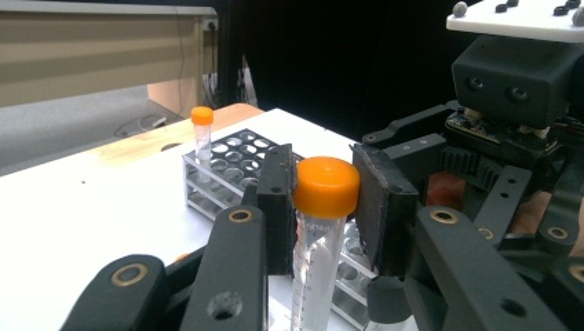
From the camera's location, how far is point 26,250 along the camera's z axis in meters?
0.279

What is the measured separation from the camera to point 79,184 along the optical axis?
0.366m

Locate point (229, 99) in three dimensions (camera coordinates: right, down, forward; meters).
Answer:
(-0.332, -0.349, 1.589)

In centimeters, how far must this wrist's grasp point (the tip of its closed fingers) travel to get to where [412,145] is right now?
6.6

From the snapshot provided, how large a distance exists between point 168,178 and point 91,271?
0.153 meters

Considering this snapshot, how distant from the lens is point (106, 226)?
0.317 meters

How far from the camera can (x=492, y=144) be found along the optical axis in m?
0.139

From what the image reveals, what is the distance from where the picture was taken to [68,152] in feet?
5.179

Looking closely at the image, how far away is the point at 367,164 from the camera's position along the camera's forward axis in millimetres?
93

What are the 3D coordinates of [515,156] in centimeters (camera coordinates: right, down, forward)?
(10.0, -0.4, 13.3)

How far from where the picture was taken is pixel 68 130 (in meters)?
1.765

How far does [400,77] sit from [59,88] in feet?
4.671

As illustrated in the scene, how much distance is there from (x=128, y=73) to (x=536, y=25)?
1707 mm

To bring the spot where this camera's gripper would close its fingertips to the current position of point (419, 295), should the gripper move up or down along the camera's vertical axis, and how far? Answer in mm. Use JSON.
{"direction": "down", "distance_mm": 29}

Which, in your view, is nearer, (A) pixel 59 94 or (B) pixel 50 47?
(B) pixel 50 47

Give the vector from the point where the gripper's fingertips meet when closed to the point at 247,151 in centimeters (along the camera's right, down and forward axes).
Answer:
(-6.2, -1.9, 23.9)

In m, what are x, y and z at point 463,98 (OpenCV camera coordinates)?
(0.083, -0.033, 0.145)

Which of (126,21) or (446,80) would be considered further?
(126,21)

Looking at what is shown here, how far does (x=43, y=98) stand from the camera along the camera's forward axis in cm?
127.0

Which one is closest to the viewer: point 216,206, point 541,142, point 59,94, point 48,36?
point 541,142

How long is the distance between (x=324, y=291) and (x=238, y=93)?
1594 mm

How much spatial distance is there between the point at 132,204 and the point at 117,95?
229.4cm

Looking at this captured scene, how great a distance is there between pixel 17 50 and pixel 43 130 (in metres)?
0.738

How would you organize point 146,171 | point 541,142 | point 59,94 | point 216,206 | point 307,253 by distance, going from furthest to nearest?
point 59,94
point 146,171
point 216,206
point 541,142
point 307,253

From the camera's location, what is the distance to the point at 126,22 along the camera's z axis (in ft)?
4.528

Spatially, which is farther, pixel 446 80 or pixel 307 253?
pixel 446 80

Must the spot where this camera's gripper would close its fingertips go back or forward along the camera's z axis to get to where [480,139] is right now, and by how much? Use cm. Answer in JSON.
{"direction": "forward", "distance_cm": 3.1}
